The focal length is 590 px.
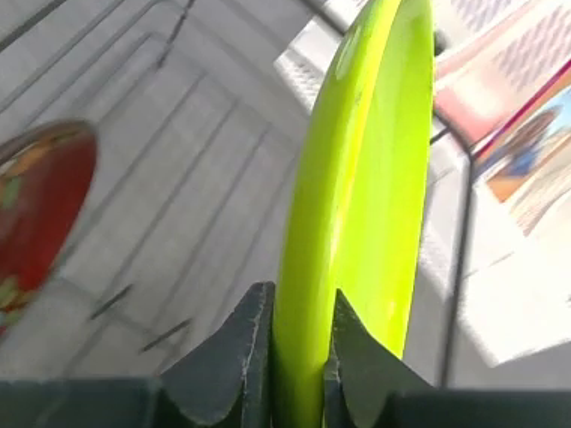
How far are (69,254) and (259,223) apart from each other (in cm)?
13.5

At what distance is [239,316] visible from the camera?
0.380ft

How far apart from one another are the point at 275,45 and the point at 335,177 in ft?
1.461

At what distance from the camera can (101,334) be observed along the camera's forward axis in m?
0.324

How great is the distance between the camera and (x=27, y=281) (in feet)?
0.914

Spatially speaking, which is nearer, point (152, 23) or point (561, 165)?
point (152, 23)

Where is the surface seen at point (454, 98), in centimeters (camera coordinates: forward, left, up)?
(53.8, -15.6, 10.6)

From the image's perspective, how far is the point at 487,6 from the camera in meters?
0.622

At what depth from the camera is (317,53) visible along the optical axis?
0.481 m

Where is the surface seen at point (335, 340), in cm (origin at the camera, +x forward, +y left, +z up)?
(10.1, -0.9, -2.2)

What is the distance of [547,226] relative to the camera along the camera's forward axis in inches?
22.09

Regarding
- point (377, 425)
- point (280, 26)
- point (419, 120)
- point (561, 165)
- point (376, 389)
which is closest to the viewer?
point (377, 425)

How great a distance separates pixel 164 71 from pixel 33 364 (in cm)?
23.0

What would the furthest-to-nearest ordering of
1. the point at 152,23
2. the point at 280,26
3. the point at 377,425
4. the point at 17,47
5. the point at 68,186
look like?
the point at 280,26 > the point at 152,23 > the point at 17,47 > the point at 68,186 > the point at 377,425

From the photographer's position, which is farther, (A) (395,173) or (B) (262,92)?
(B) (262,92)

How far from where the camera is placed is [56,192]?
9.80 inches

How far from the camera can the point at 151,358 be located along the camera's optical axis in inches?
13.11

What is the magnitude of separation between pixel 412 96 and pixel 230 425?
16.5 centimetres

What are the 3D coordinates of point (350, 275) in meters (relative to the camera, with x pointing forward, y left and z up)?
(0.199, -0.022, -0.021)

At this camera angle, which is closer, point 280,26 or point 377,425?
point 377,425

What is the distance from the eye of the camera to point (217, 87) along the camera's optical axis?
1.507ft

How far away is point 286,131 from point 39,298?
0.782 feet

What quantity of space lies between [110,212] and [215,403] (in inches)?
12.03
